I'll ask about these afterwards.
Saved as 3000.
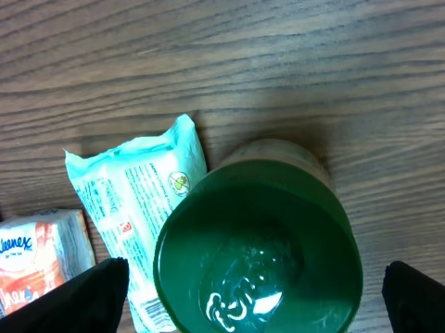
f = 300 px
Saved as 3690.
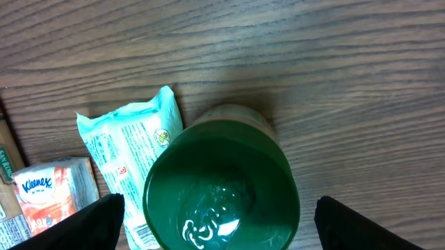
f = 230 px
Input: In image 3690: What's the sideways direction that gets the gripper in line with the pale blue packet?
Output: left
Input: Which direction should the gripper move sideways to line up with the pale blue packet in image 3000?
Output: left
